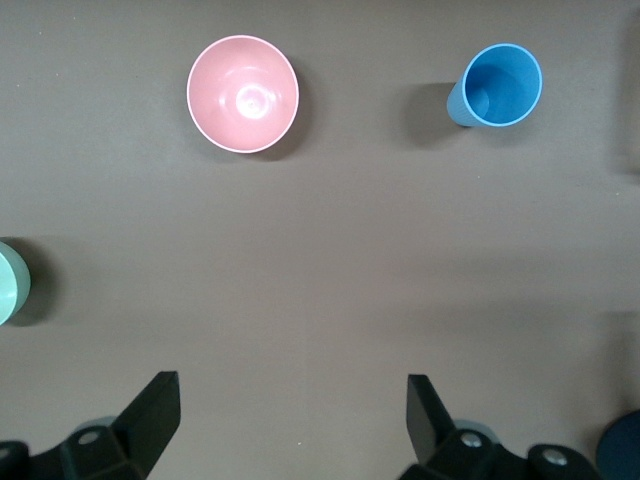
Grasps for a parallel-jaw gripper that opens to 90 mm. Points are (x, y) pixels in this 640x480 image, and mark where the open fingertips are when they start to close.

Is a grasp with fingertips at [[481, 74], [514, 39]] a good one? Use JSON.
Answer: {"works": false, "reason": "slips"}

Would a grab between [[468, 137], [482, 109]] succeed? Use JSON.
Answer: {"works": true}

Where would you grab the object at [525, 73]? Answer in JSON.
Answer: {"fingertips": [[472, 55], [509, 128]]}

